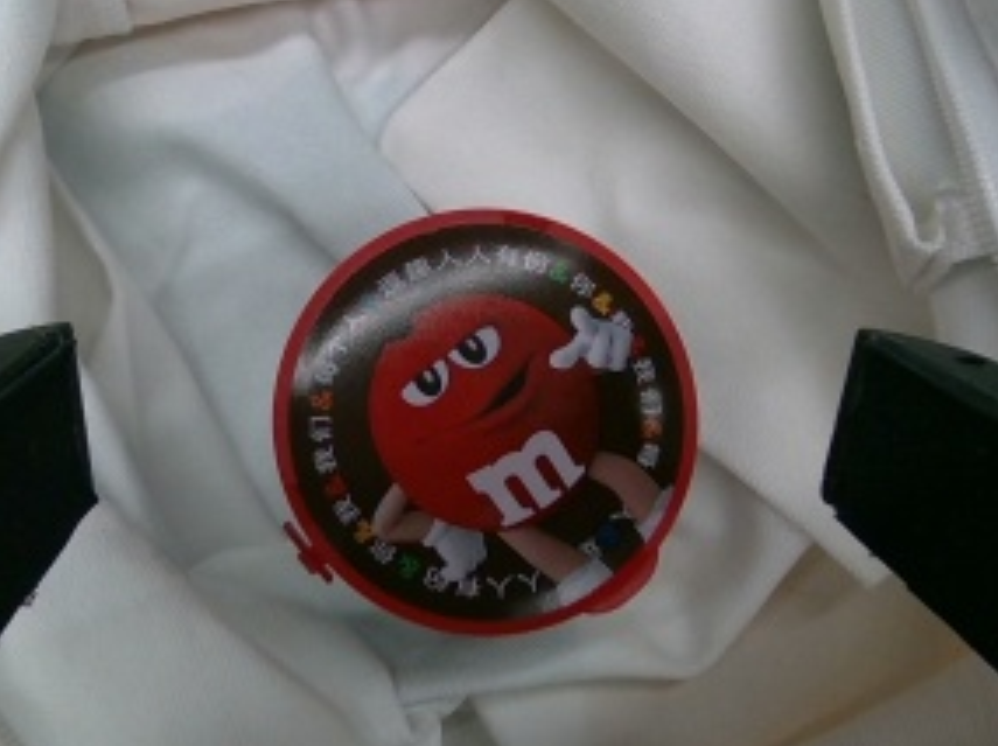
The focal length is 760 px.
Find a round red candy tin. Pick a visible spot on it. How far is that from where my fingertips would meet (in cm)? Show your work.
Where the fingertips would meet: at (470, 364), depth ≈ 11.2 cm
Round red candy tin: at (488, 401), depth ≈ 11.2 cm
Forward = object depth - fingertip depth = 11.2 - 11.2 = 0.0 cm
Right of the fingertips ≈ 0.3 cm
Down from the fingertips ≈ 0.5 cm
Total distance = √(forward² + right² + down²) = √(0.0² + 0.3² + 0.5²) = 0.6 cm
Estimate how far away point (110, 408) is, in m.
0.164
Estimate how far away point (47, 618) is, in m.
0.129
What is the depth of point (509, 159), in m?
0.192
